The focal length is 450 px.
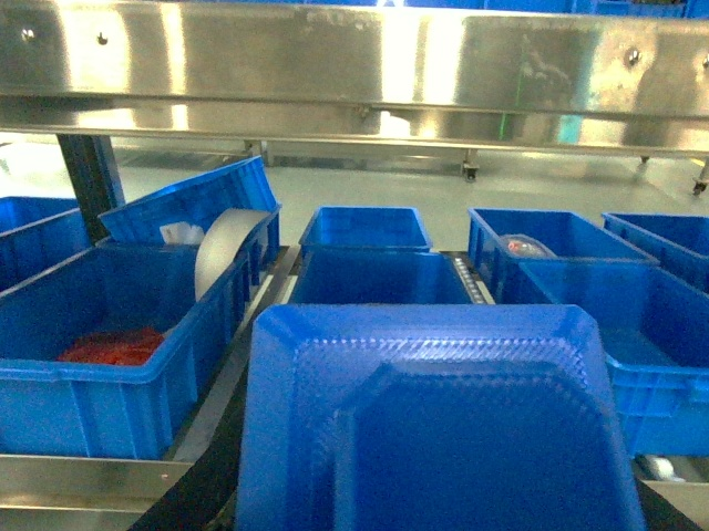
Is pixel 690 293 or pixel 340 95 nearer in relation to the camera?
pixel 340 95

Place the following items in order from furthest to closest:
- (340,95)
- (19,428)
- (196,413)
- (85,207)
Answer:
(85,207) > (196,413) > (19,428) > (340,95)

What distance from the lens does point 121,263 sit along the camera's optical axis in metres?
1.014

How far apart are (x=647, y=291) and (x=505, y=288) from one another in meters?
0.319

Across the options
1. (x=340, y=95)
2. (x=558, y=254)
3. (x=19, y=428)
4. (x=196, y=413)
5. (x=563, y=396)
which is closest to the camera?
(x=563, y=396)

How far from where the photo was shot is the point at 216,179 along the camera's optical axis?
1026 mm

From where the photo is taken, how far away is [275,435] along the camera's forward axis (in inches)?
2.91

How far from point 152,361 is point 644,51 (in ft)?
1.962

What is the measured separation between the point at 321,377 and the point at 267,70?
0.924 ft

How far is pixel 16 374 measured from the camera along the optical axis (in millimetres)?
546

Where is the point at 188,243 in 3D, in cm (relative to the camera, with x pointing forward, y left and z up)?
(106.4, 41.9, 7.8)

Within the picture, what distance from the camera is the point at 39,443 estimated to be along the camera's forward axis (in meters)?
0.610

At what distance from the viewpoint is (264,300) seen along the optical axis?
1158 millimetres

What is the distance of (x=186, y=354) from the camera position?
69.0 centimetres

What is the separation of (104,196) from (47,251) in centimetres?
21.7

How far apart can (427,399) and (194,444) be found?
68.0 centimetres

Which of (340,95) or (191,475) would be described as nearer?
(191,475)

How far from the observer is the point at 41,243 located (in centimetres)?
116.4

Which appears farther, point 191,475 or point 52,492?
point 52,492

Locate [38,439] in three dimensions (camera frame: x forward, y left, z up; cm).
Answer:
(60.8, 44.6, -22.3)

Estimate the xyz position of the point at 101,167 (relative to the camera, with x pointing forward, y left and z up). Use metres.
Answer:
(1.137, 0.673, 0.279)

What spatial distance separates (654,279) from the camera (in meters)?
1.020

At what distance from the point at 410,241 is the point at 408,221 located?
0.068 meters
